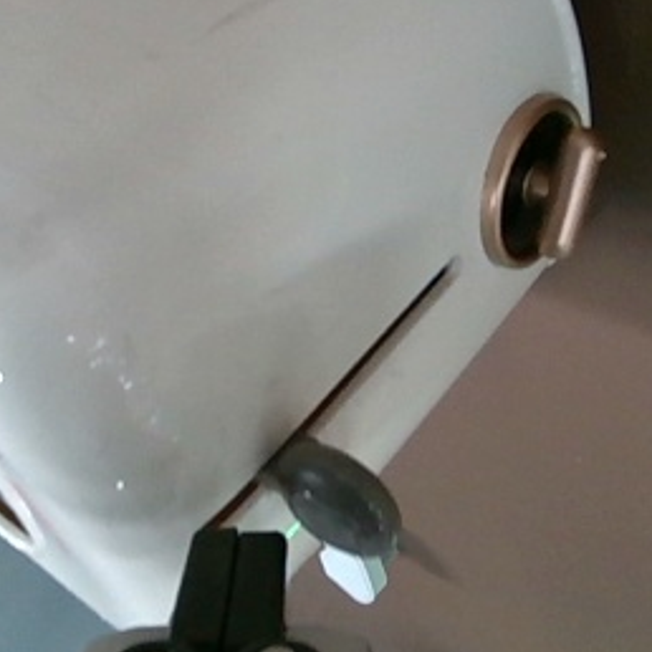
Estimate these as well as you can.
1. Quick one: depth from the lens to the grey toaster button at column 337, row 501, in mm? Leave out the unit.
162
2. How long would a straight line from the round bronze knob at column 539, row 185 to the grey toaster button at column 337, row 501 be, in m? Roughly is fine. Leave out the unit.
0.09
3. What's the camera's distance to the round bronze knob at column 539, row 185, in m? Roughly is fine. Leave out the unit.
0.21
